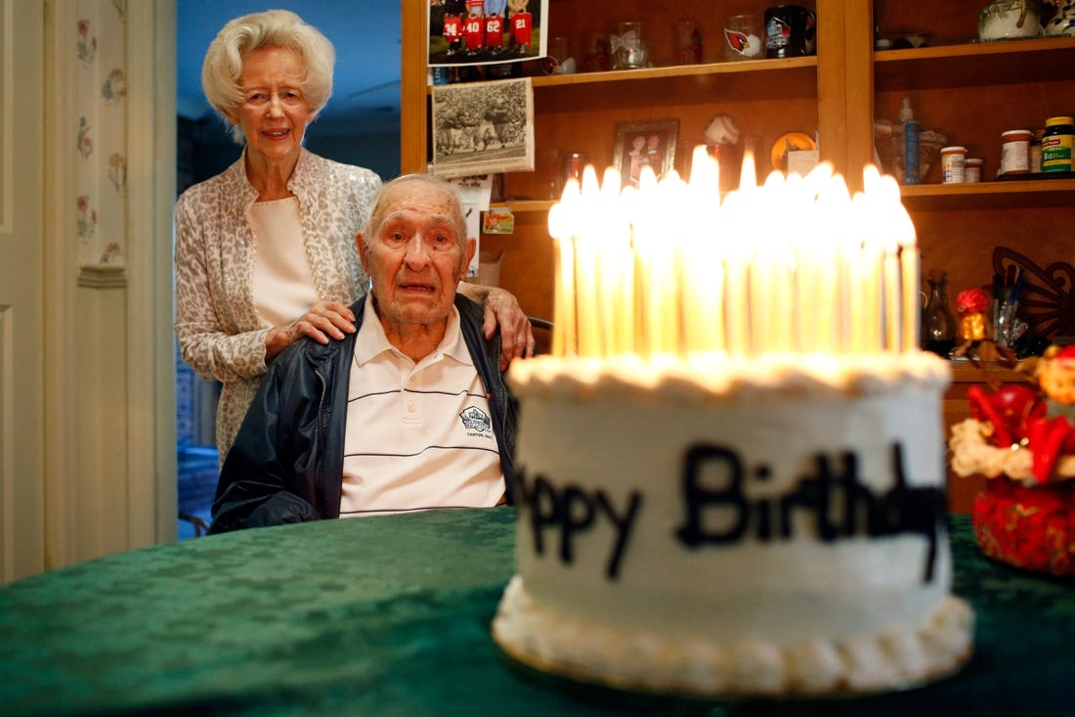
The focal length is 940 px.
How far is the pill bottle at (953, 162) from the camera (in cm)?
270.1
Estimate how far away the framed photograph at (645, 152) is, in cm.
302.7
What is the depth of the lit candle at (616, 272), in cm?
79.7
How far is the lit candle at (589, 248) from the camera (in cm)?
80.6
